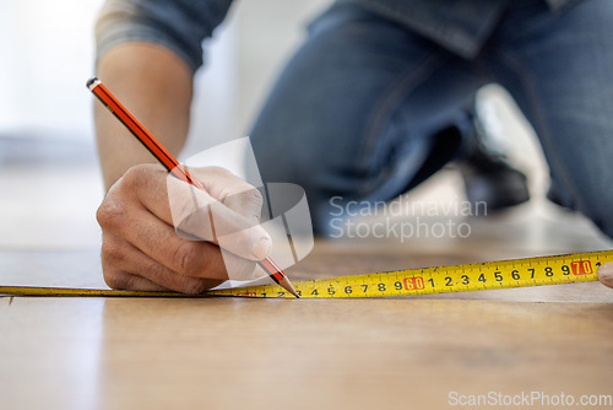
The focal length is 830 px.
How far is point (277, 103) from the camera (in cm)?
100.4
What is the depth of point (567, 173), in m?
0.858
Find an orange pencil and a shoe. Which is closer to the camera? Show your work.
Orange pencil: pixel (168, 161), depth ≈ 45.2 cm
Shoe: pixel (492, 183), depth ≈ 126.0 cm
Comparison: 45.2 < 126.0
Closer to the camera: orange pencil
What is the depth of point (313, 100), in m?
0.974
